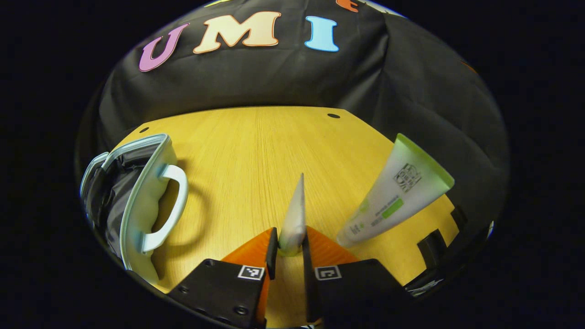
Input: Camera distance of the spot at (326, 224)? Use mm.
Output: Its depth is about 178 mm.
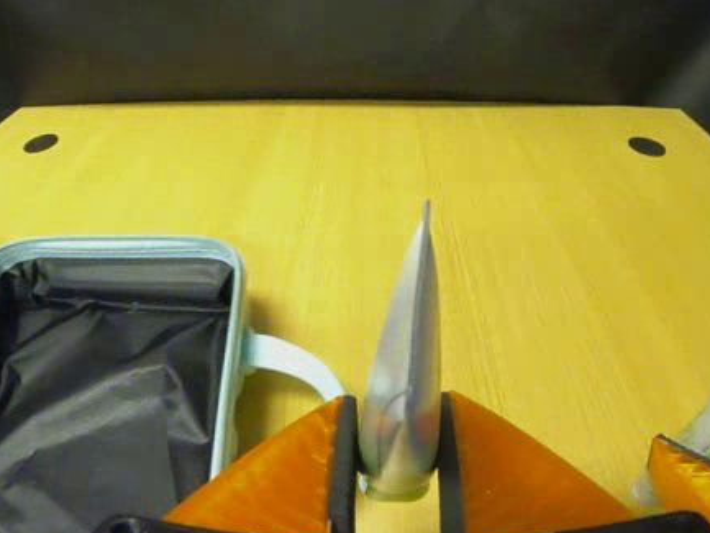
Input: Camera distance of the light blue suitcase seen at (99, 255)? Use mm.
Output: Its depth is about 371 mm.
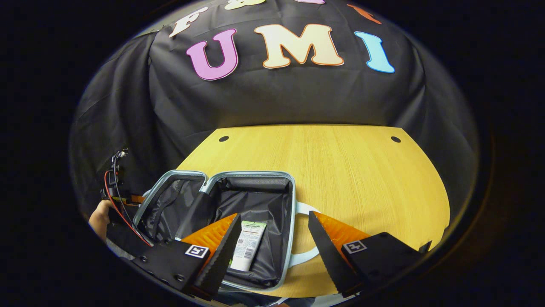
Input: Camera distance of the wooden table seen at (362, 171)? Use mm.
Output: Its depth is about 362 mm.
